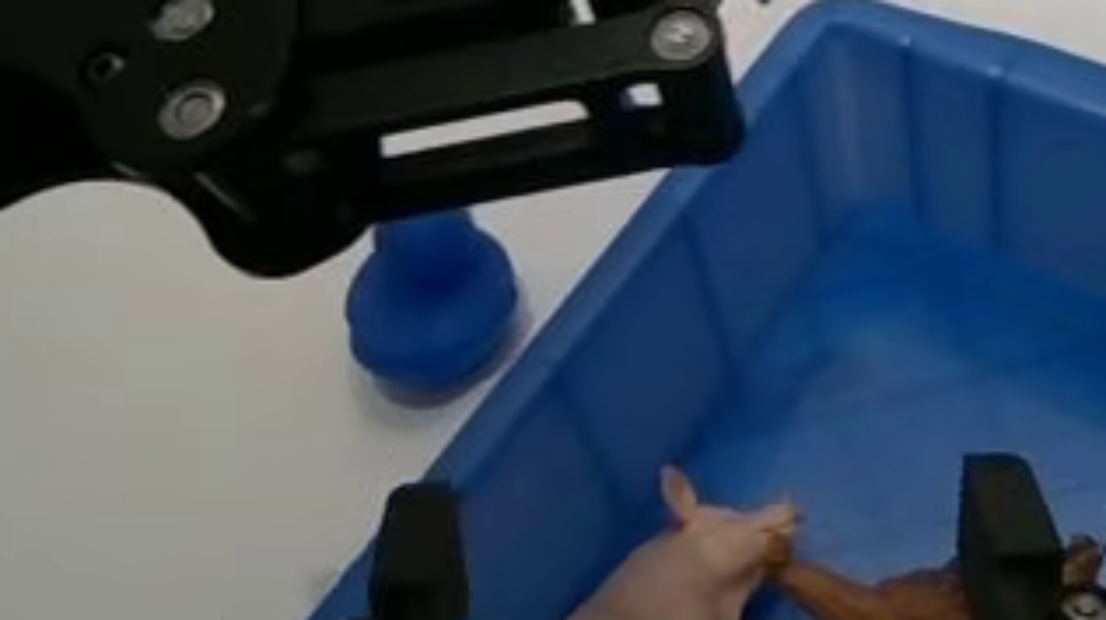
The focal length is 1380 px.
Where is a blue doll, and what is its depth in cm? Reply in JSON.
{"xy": [435, 306], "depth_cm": 36.3}
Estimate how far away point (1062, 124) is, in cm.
31.1
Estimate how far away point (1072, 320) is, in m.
0.345
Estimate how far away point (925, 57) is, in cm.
32.2
